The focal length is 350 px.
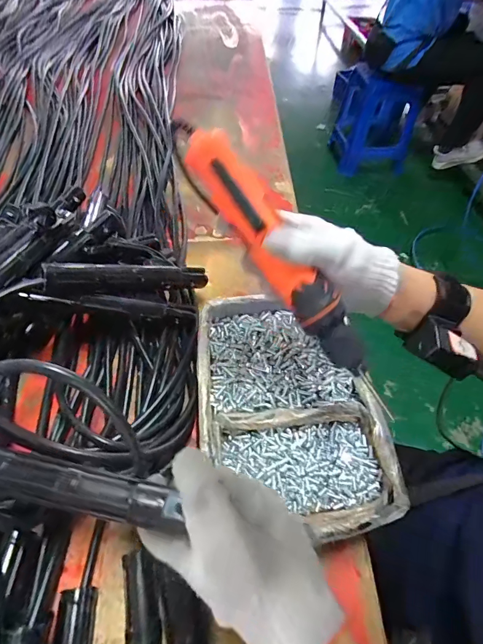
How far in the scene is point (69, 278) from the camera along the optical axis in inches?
14.69

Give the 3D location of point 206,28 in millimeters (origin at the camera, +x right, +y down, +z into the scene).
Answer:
(-117, -968, 1165)

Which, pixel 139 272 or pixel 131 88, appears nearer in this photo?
pixel 139 272

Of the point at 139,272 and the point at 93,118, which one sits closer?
the point at 139,272

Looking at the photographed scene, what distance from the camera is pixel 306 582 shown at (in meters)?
0.22

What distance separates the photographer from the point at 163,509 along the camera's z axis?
24.6 cm

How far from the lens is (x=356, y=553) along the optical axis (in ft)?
1.08

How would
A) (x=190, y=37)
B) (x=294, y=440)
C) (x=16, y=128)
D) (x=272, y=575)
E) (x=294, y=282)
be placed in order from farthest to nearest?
(x=190, y=37) → (x=16, y=128) → (x=294, y=440) → (x=294, y=282) → (x=272, y=575)

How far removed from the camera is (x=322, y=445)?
0.35 meters

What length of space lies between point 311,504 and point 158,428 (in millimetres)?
162

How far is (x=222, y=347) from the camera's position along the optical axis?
0.41 m

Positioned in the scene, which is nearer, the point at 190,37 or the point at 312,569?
the point at 312,569

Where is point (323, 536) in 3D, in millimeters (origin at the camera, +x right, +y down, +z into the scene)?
(67, 175, 287)

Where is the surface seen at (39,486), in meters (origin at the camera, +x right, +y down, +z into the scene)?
(-0.141, 0.115, 0.247)

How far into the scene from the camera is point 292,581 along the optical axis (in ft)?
0.72

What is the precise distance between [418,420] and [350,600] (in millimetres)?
1026

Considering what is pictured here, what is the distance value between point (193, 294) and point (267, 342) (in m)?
0.14

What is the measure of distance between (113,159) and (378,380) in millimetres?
1065

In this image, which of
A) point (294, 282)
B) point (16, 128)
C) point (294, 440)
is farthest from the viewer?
point (16, 128)

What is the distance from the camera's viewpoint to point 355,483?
0.33 meters

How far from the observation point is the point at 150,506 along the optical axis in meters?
0.25

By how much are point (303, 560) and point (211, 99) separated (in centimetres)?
95.4

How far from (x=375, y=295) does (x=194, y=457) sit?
0.20 meters
